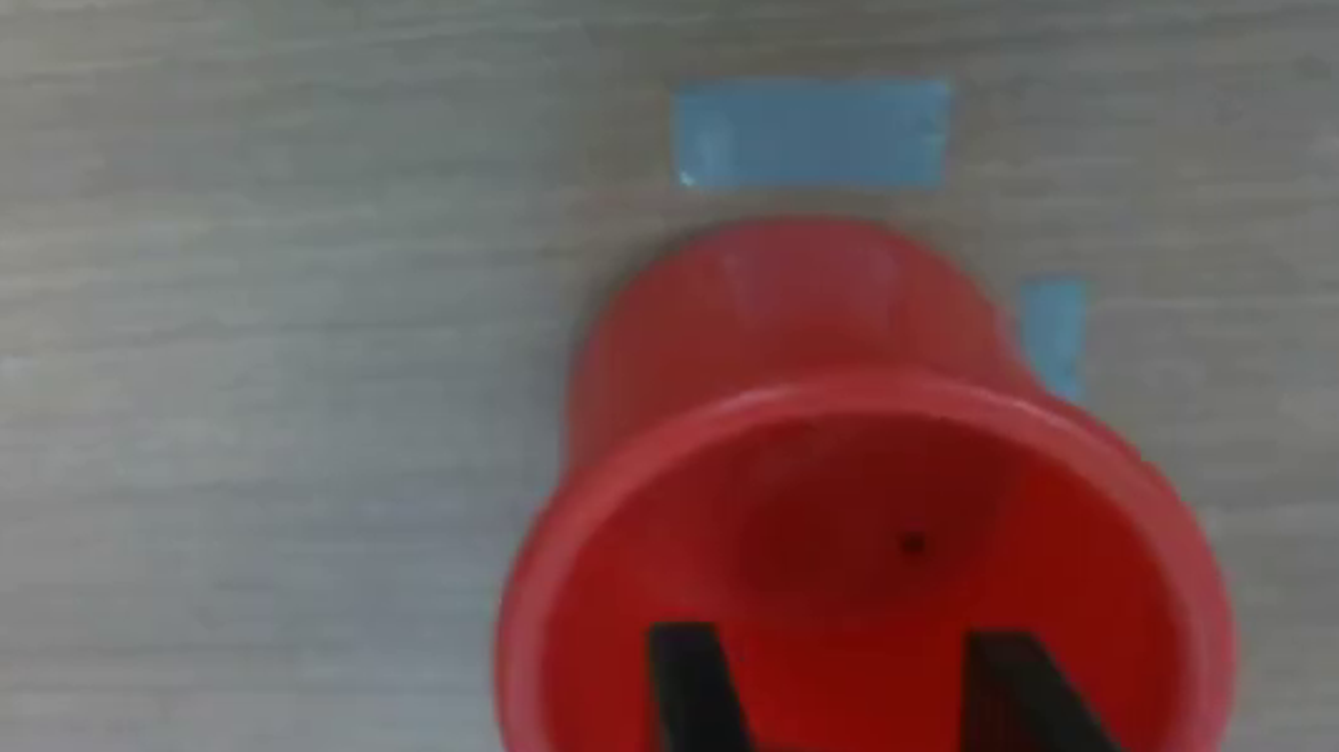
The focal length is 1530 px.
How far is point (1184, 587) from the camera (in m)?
0.194
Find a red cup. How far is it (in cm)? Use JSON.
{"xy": [826, 467], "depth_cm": 26.6}
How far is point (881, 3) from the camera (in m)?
0.244
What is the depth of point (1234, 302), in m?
0.259
